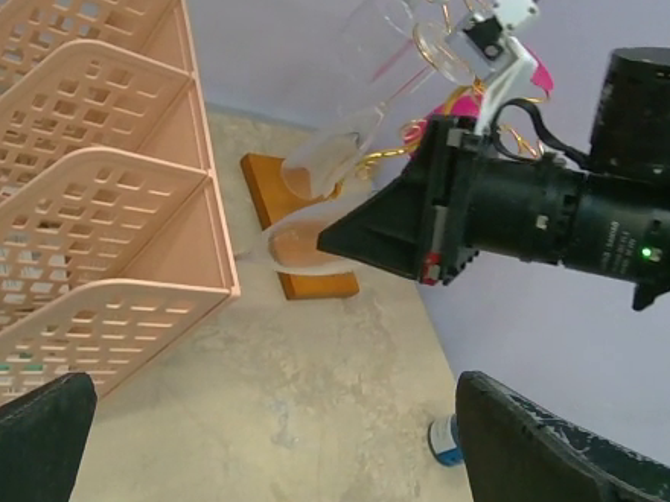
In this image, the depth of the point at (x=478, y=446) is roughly 0.127 metres.
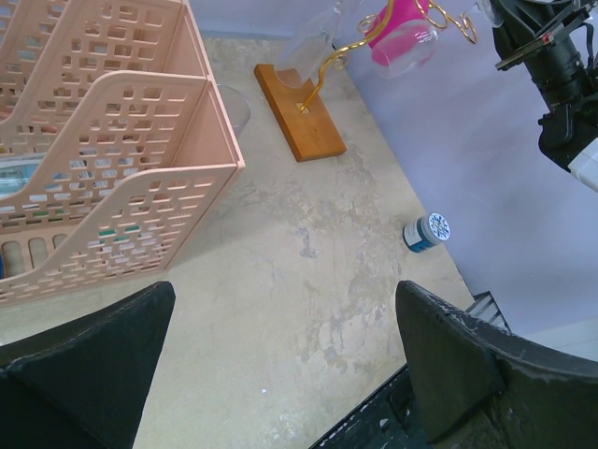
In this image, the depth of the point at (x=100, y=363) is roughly 0.092 metres.
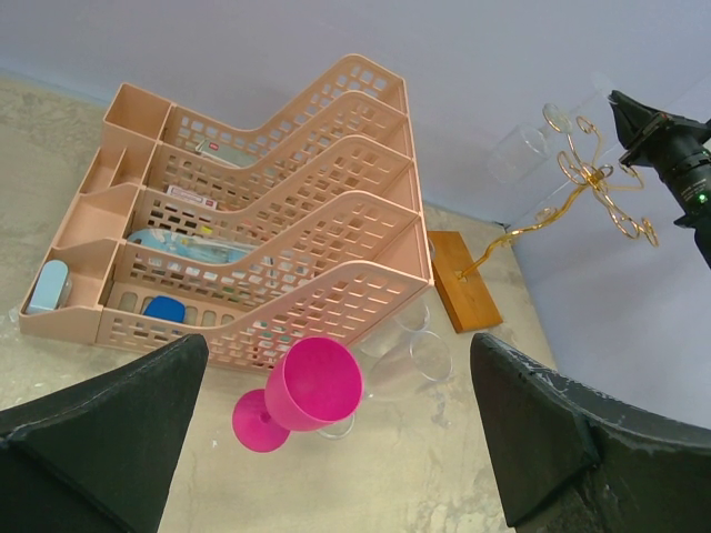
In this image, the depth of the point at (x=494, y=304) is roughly 0.854 metres.
